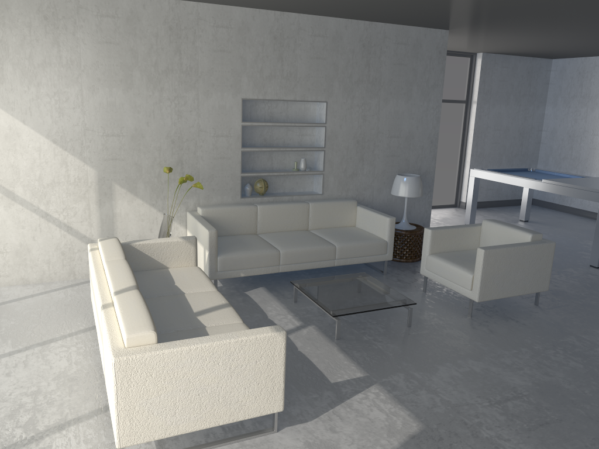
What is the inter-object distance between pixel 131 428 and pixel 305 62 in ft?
12.9

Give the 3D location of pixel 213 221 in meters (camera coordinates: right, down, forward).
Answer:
(-0.82, -0.03, 4.94)

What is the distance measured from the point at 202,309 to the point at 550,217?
688 centimetres

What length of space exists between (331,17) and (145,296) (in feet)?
11.1

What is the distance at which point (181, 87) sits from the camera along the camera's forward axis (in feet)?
15.6

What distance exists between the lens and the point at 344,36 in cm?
532

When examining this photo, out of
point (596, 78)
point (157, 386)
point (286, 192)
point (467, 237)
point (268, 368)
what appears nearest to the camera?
point (157, 386)

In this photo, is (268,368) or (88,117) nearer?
(268,368)

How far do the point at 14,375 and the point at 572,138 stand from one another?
8.51m

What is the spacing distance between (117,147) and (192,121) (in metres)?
0.72

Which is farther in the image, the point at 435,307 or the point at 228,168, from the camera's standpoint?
the point at 228,168

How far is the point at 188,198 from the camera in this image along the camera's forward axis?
503 centimetres

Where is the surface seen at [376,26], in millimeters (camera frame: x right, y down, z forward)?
(807, -2078, 5444)

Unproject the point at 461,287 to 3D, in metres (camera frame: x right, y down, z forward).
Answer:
(1.34, 0.52, 4.29)

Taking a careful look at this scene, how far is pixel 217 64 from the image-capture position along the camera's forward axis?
4.85 metres

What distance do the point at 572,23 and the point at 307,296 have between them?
12.3 ft

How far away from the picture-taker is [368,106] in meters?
5.62

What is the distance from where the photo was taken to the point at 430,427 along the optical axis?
278 centimetres

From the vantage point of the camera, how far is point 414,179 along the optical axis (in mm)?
5514

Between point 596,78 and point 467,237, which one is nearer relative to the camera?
point 467,237

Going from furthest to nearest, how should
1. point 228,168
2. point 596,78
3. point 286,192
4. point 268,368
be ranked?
1. point 596,78
2. point 286,192
3. point 228,168
4. point 268,368

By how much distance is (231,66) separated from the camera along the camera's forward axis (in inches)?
193

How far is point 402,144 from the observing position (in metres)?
5.92
